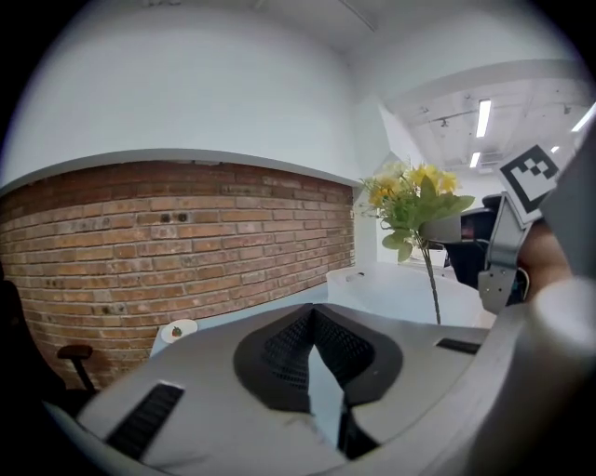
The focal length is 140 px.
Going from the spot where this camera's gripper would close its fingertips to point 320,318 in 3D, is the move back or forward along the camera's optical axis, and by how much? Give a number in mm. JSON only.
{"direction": "back", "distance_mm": 18}

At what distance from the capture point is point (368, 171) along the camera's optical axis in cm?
89.4

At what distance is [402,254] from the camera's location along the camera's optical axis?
7.66 inches

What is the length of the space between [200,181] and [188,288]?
17.25 inches

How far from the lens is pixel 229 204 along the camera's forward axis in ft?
1.792

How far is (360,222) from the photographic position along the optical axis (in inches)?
39.35

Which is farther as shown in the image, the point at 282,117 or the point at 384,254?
the point at 384,254

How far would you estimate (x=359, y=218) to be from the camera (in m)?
1.003

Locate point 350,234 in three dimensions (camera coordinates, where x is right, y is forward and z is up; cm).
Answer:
(32.5, 102.4, -0.2)

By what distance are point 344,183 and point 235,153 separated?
69.0 centimetres

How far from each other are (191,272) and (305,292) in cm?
56.5

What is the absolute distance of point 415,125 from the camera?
189.0cm

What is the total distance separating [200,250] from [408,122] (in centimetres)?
344.0

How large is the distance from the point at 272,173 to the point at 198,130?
1.225 feet

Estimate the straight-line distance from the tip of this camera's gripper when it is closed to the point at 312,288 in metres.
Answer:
0.728

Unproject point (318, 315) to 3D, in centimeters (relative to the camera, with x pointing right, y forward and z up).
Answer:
(0.8, 9.4, -5.9)

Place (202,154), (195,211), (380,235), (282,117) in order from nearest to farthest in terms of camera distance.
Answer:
(202,154), (195,211), (282,117), (380,235)

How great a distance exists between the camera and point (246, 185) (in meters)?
0.585

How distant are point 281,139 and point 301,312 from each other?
2.167 feet

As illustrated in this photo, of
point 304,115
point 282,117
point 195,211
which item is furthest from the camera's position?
point 304,115

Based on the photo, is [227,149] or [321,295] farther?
[321,295]

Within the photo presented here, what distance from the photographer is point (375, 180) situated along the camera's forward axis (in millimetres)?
206

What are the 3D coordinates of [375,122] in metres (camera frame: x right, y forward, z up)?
(0.487, 0.779, 0.803)

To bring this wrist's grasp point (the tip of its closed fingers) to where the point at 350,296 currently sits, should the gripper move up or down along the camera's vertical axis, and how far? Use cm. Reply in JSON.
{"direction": "down", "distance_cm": 7.8}

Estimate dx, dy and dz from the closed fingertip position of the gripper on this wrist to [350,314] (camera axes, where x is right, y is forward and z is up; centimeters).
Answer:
(2.1, -2.5, -0.1)

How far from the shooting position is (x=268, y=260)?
2.150 ft

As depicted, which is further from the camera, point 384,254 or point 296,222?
point 384,254
